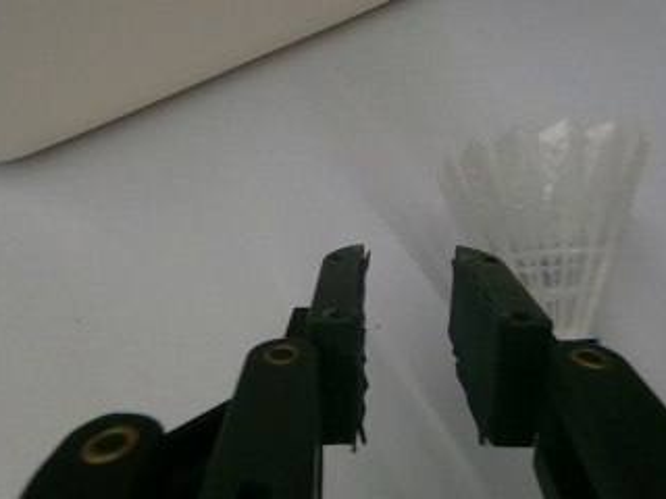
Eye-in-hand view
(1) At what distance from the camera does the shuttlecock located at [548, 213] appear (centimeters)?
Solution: 11.1 centimeters
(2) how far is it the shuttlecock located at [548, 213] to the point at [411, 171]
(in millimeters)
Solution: 77 millimeters
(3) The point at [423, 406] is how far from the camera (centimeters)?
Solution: 14.2 centimeters
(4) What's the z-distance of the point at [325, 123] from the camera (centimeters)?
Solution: 19.7 centimeters
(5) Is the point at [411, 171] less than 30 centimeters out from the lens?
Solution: yep
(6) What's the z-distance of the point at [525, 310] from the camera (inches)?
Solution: 3.0 inches
